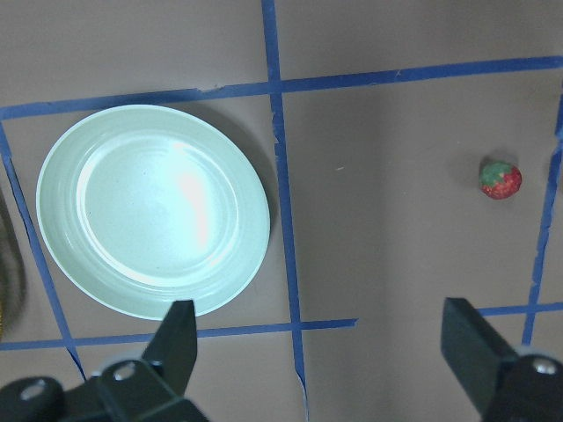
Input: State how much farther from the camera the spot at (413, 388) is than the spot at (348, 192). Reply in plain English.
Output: About 84 mm.
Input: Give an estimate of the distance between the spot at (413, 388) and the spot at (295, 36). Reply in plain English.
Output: Just about 380 mm.
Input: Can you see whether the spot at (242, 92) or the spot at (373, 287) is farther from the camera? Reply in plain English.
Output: The spot at (373, 287) is the more distant one.
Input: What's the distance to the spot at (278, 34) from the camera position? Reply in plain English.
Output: It's roughly 319 mm from the lens.
